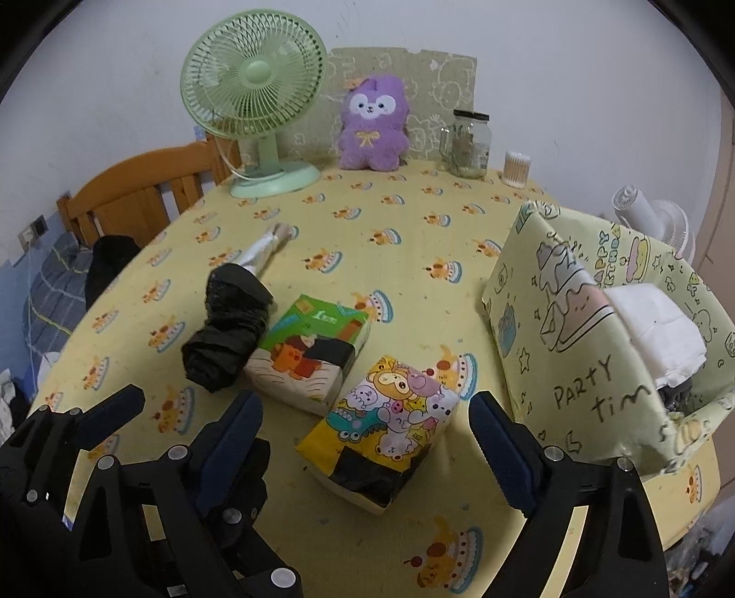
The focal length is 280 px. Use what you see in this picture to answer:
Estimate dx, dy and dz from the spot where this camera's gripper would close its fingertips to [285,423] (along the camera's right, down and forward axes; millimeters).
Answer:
(-47, 26, 23)

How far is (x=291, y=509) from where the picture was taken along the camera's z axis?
116 mm

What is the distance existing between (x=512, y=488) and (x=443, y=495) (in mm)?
68

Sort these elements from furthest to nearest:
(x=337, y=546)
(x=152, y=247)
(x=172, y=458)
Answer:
(x=152, y=247)
(x=337, y=546)
(x=172, y=458)

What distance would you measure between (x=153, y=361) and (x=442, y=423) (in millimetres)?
218

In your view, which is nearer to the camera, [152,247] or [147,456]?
[147,456]

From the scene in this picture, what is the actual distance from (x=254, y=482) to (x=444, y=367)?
0.135 metres

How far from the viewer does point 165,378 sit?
17.1cm

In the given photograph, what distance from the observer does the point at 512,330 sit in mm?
154

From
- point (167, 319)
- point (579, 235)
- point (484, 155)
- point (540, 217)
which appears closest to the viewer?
point (540, 217)

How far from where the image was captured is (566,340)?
0.096 m

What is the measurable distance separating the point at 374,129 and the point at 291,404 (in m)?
0.500

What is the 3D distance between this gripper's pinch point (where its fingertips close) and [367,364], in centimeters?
5.4

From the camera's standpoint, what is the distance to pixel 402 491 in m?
0.124

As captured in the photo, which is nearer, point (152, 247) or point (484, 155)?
point (152, 247)

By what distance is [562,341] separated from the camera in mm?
99

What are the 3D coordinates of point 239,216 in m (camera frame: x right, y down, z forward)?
(-0.183, -0.145, 0.366)

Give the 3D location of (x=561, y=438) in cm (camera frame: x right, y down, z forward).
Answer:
(8.3, 5.1, 9.0)

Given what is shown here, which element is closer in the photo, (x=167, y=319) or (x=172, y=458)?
(x=172, y=458)

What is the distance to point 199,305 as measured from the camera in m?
0.230

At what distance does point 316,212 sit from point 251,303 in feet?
0.684

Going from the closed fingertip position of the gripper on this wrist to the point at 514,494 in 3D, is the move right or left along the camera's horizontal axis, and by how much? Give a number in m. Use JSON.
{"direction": "right", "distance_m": 0.043}

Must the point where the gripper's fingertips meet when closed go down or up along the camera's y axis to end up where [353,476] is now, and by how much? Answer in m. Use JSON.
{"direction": "down", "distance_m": 0.032}

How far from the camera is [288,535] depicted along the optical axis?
0.105 m

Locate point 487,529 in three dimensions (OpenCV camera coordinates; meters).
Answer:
(0.062, 0.107, 0.103)

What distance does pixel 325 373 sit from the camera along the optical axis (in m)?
0.150
